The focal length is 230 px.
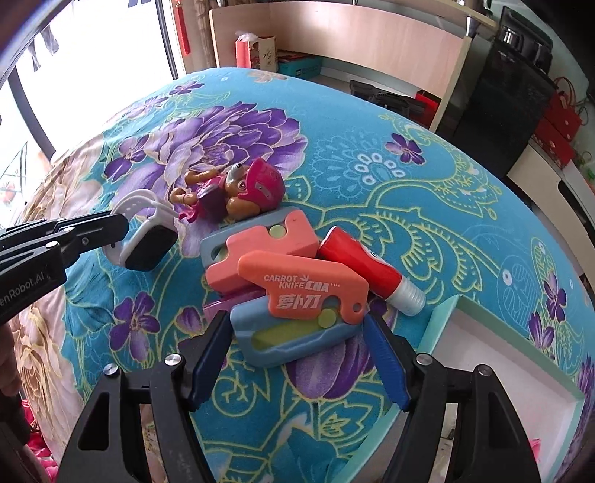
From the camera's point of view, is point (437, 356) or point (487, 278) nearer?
point (437, 356)

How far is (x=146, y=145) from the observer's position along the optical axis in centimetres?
20.3

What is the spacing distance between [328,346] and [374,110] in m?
0.267

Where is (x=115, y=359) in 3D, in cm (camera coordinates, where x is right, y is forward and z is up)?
(-12.3, 10.7, -7.1)

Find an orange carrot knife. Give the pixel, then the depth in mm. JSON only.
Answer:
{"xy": [305, 288], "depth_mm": 110}

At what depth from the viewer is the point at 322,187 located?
172mm

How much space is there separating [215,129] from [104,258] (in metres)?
0.174

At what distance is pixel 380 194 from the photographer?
0.557 ft

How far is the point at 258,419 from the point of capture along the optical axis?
103 millimetres

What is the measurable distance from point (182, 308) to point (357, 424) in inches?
5.05

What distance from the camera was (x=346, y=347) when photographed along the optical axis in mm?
125

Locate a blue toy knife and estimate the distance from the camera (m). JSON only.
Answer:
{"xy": [286, 342], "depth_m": 0.112}

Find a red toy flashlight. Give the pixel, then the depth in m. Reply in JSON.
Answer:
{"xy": [367, 267], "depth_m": 0.128}

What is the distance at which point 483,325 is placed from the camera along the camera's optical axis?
107 millimetres

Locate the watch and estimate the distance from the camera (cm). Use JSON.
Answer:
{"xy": [143, 237], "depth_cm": 10.9}

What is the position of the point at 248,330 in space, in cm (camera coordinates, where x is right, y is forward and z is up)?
(-2.4, 10.9, -3.8)

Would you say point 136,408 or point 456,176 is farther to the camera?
point 456,176

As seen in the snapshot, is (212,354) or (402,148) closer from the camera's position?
(212,354)

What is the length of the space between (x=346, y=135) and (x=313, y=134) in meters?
0.033

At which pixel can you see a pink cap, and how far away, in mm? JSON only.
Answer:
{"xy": [266, 184], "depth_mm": 138}

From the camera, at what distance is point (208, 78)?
0.979 feet

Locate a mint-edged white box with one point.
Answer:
(502, 375)

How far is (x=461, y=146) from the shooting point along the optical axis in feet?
2.581
